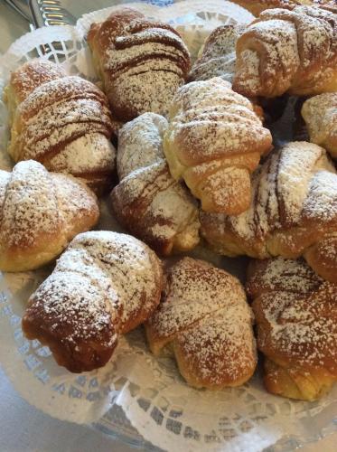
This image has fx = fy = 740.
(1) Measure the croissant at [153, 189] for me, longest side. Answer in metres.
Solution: 0.08 m
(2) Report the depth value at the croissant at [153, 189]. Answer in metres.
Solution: 0.46 m
